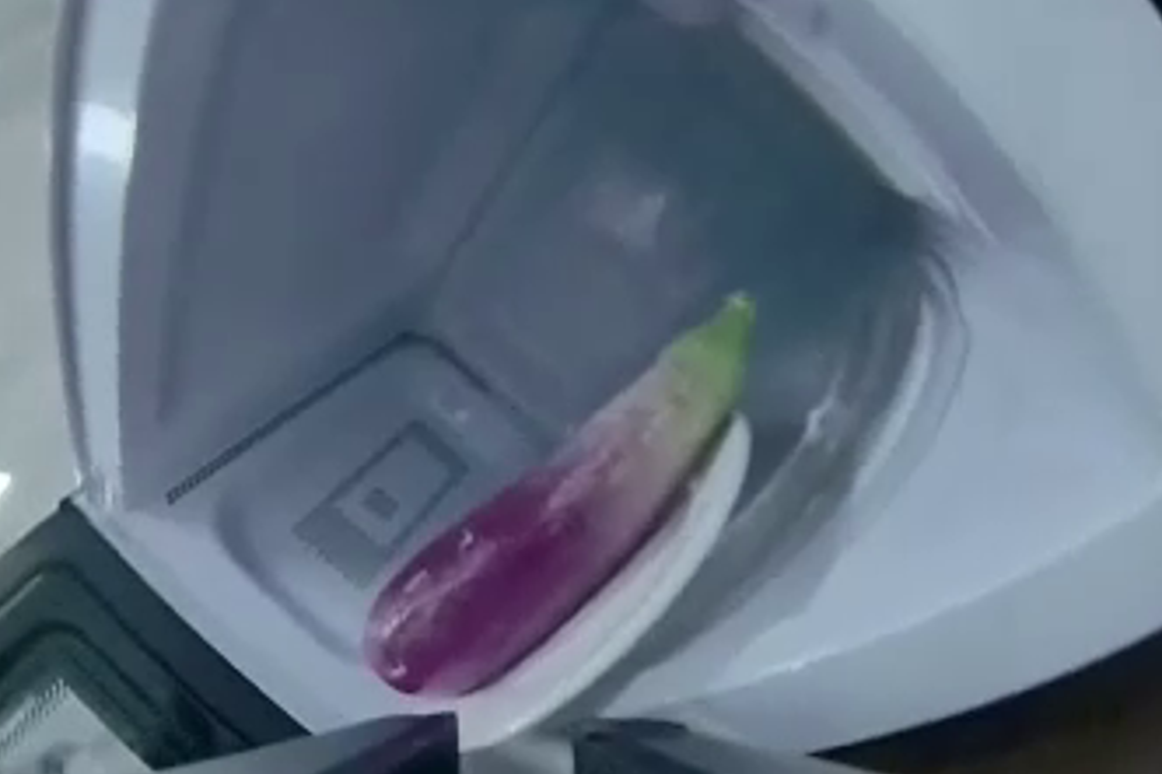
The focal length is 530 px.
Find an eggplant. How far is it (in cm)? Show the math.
Location: (498, 579)
Edges: (381, 678), (741, 382)
Size in the image = sqrt((741 - 381)^2 + (678 - 382)^2) = 466 px
True size ≈ 13.9 cm
Distance = focal length * true size / size in the image = 530 * 13.9 / 466 = 15.8 cm
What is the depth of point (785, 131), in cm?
23.5
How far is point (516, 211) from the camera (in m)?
0.327
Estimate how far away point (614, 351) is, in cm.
36.2
